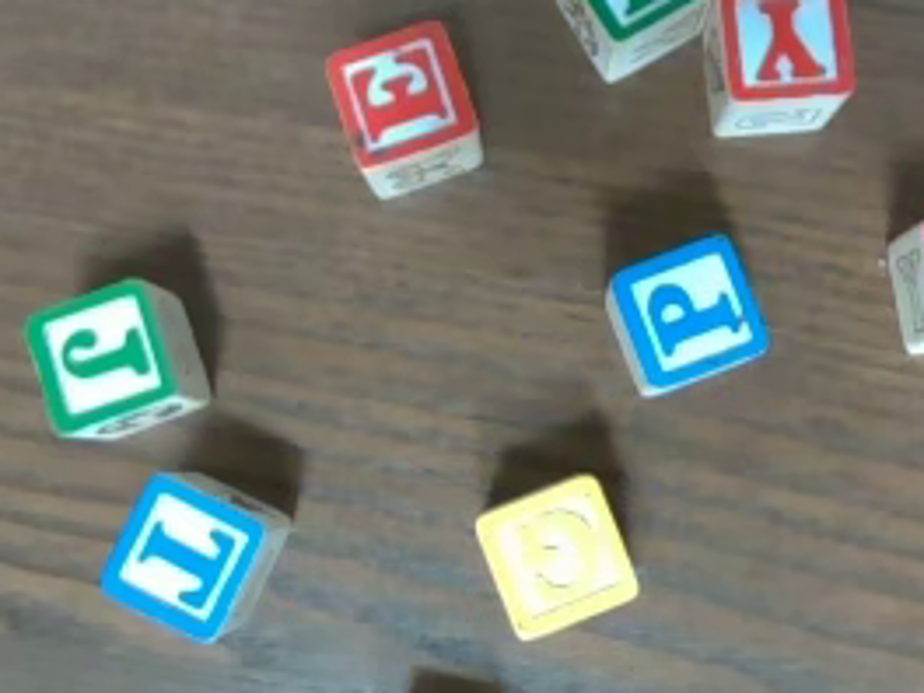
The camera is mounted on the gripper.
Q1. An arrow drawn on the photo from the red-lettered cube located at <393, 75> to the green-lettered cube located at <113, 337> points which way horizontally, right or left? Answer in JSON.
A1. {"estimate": "left"}

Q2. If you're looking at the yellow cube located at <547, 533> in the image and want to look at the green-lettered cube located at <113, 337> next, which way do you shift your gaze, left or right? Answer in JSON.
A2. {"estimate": "left"}

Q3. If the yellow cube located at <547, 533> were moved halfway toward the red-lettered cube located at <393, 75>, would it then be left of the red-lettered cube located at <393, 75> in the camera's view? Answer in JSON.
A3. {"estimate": "no"}

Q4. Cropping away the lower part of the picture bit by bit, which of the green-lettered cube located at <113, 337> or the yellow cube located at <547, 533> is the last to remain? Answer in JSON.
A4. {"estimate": "the green-lettered cube"}

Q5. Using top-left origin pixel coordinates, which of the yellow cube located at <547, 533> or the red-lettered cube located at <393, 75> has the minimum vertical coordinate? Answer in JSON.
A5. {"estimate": "the red-lettered cube"}

